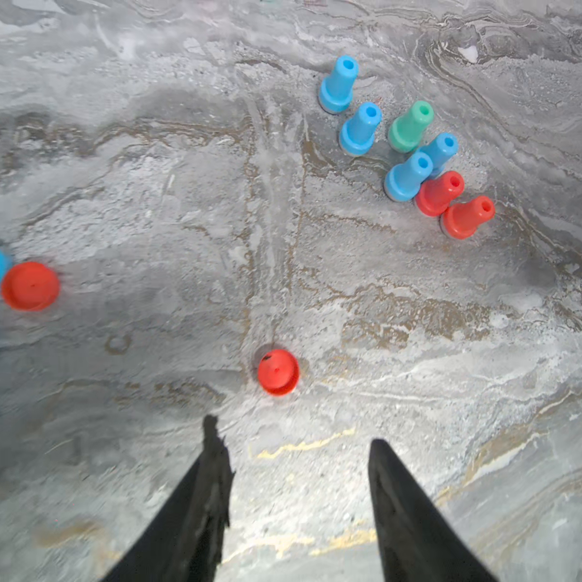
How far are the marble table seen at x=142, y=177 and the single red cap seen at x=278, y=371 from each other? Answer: The 3D distance between the marble table and the single red cap comes to 14.8 centimetres.
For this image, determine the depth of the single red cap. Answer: Along the camera's viewing axis, the single red cap is 20.5 centimetres out.
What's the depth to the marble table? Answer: The marble table lies at roughly 21.4 centimetres from the camera.
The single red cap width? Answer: To grasp the single red cap, the gripper must open about 2.7 centimetres.
